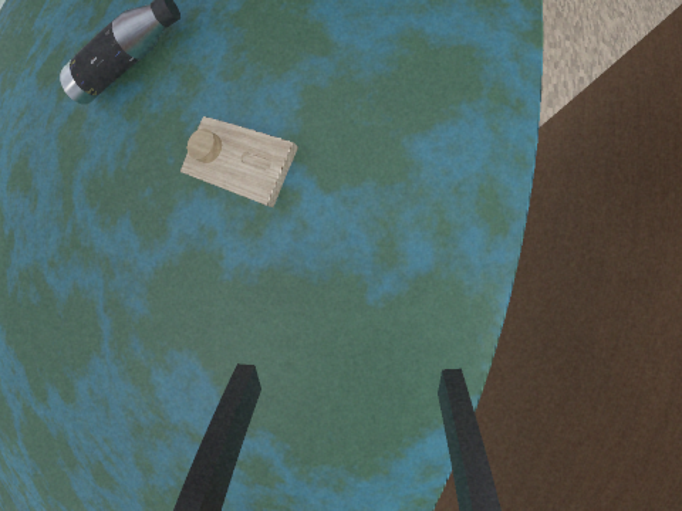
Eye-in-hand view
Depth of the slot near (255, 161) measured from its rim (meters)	0.004 metres
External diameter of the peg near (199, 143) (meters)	0.021 metres
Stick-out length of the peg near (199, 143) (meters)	0.012 metres
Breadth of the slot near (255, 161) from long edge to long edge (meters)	0.007 metres
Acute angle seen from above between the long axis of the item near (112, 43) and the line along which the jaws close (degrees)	24°
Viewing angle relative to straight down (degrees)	9°
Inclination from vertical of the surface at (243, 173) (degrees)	89°
